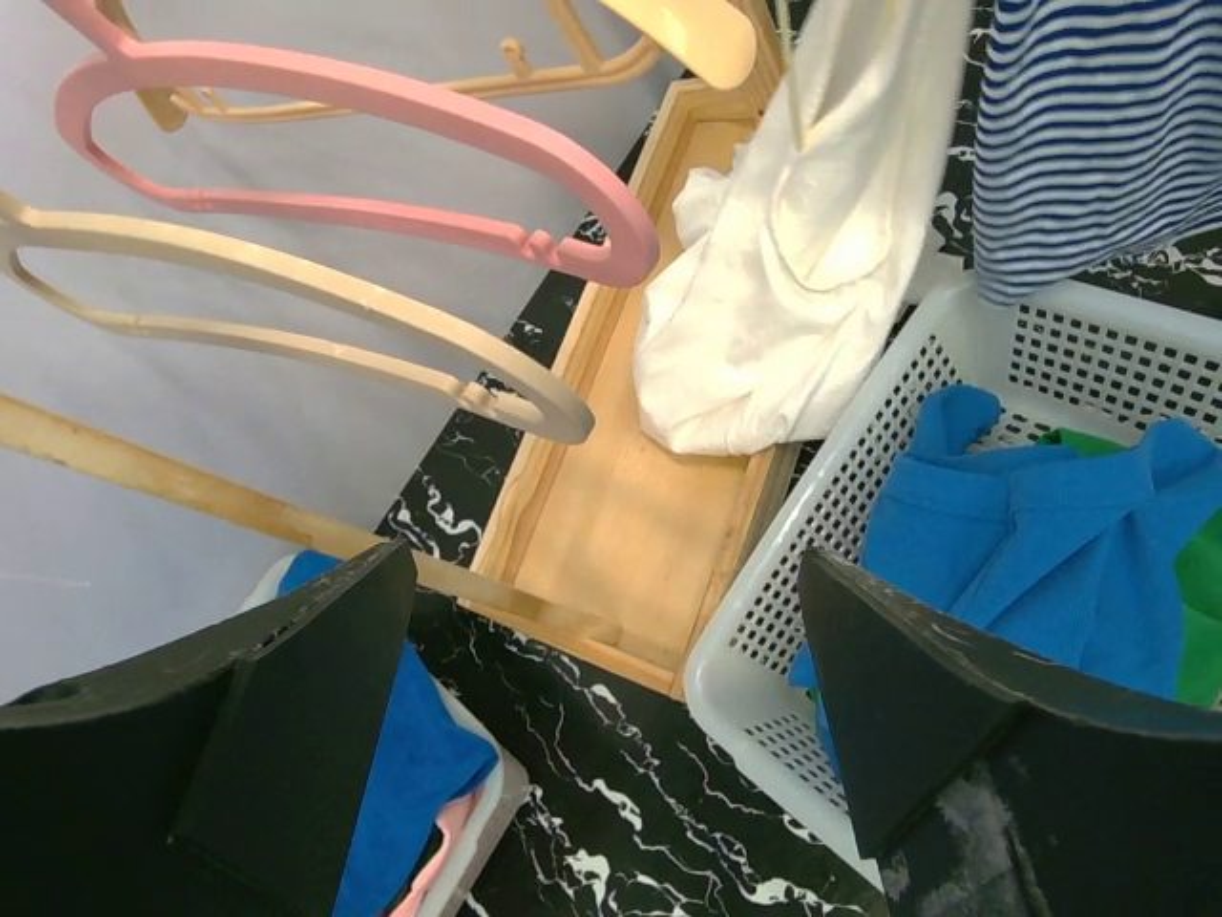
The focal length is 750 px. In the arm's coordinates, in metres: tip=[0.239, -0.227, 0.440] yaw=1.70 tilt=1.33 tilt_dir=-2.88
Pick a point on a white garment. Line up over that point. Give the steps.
White garment: at (766, 323)
Going straight down, the gripper lands at: (906, 735)
Error right in the picture: about -0.047 m
Error up in the picture: about 0.284 m
Picture right, in the arm's axes = (cos(yaw), sin(yaw)) = (cos(1.70), sin(1.70)) = (-0.129, 0.992)
Picture up, in the arm's axes = (-sin(yaw), cos(yaw)) = (-0.992, -0.129)
Move = error right * picture right + error up * picture up = -0.047 * (-0.129, 0.992) + 0.284 * (-0.992, -0.129) = (-0.276, -0.083) m
Target = tip + move = (0.239, -0.227) + (-0.276, -0.083) = (-0.037, -0.310) m
Distance to move = sqrt((-0.276)^2 + (-0.083)^2) = 0.288 m
Lined up before the move (within 0.02 m)? 0.288 >= 0.02, so no
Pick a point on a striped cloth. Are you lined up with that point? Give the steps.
Striped cloth: at (1100, 96)
Going straight down, the gripper lands at: (906, 735)
Error right in the picture: about 0.150 m
Error up in the picture: about 0.238 m
Picture right, in the arm's axes = (cos(yaw), sin(yaw)) = (cos(1.70), sin(1.70)) = (-0.129, 0.992)
Picture up, in the arm's axes = (-sin(yaw), cos(yaw)) = (-0.992, -0.129)
Move = error right * picture right + error up * picture up = 0.150 * (-0.129, 0.992) + 0.238 * (-0.992, -0.129) = (-0.255, 0.118) m
Target = tip + move = (0.239, -0.227) + (-0.255, 0.118) = (-0.016, -0.109) m
Distance to move = sqrt((-0.255)^2 + 0.118^2) = 0.281 m
Lined up (within 0.02 m)? 0.281 >= 0.02, so no
